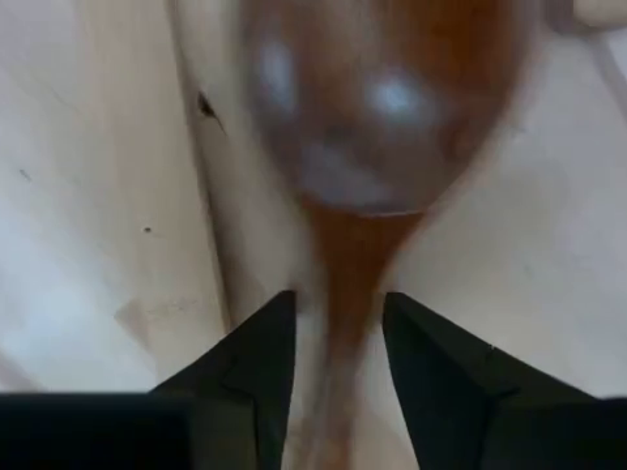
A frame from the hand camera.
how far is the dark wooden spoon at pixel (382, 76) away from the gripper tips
My estimate: 57mm.
